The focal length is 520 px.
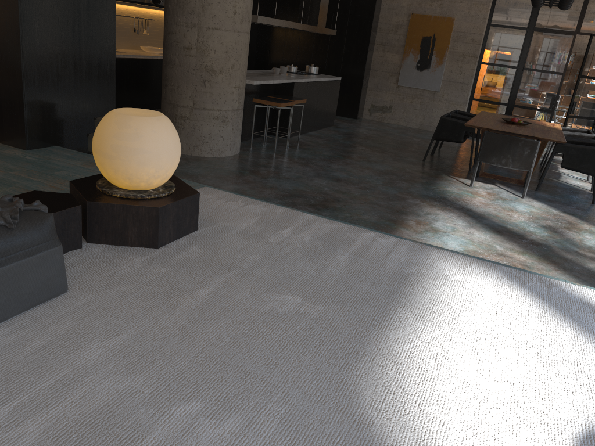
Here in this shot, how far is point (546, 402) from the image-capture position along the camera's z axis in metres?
1.88

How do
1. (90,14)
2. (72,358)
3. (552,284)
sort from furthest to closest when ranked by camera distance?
(90,14) → (552,284) → (72,358)

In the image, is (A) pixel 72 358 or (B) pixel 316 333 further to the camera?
(B) pixel 316 333

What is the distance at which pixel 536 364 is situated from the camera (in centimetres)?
211

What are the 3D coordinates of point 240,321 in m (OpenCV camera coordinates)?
(-0.24, 0.41, 2.13)

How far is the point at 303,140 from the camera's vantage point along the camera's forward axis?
27.8ft

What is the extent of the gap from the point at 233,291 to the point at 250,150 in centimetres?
511

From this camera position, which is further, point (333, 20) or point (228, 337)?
point (333, 20)

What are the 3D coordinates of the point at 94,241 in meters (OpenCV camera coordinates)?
(-1.05, 0.09, 2.65)

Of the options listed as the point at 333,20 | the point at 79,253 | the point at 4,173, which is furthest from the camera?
the point at 333,20

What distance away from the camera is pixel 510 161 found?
666 centimetres

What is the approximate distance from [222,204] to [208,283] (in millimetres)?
1172

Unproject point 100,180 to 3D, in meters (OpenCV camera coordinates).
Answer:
(-1.10, -0.24, 2.87)

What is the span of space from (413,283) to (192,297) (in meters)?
1.16

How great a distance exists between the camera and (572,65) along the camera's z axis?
15300 millimetres

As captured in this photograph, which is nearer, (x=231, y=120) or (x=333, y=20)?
(x=231, y=120)

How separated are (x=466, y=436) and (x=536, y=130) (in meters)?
6.69

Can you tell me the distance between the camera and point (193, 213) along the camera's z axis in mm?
2922

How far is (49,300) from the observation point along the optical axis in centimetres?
210

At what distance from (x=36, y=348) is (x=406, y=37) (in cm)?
1086

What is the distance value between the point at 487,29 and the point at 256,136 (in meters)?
5.83

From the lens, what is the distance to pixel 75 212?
249cm

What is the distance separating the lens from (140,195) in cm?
271
